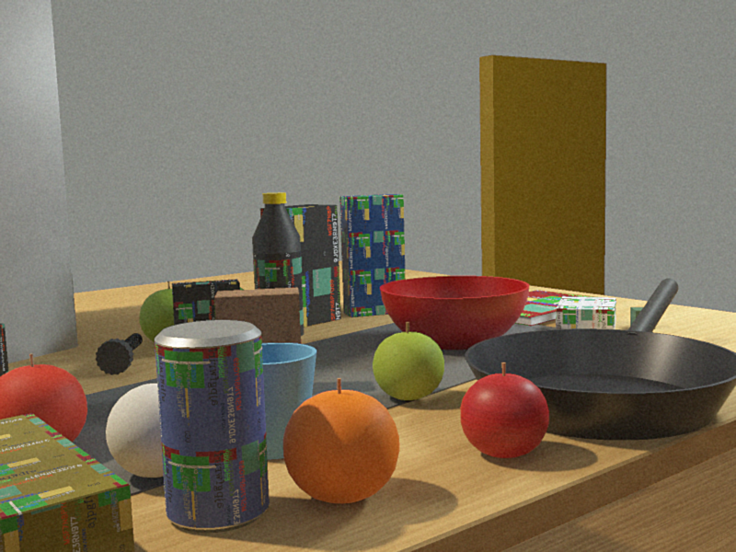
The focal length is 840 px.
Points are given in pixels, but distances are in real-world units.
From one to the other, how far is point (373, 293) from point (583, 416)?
1.911ft

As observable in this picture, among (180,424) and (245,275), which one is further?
(245,275)

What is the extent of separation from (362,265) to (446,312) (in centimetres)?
29.5

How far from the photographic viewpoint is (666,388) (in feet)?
2.577

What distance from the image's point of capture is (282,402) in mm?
626

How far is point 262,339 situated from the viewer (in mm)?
807

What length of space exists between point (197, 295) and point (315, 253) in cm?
20.7

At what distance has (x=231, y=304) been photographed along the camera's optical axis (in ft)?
2.621

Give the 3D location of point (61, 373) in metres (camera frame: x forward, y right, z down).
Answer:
(0.656, -0.239, 0.076)

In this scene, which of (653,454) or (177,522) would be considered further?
(653,454)

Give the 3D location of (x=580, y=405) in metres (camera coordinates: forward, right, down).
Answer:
(0.648, 0.163, 0.100)

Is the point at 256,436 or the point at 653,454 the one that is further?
the point at 653,454

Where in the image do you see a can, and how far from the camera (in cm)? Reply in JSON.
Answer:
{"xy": [212, 424], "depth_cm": 50.5}

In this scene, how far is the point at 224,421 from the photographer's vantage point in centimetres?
50.6

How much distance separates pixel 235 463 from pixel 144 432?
3.77 inches

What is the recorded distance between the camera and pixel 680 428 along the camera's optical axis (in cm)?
66.3

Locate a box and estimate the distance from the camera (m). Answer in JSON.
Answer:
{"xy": [586, 313], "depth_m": 1.038}

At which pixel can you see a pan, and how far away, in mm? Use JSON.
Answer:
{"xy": [617, 371], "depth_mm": 839}

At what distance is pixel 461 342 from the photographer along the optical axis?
0.953 metres

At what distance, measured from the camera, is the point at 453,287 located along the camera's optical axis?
3.569 ft
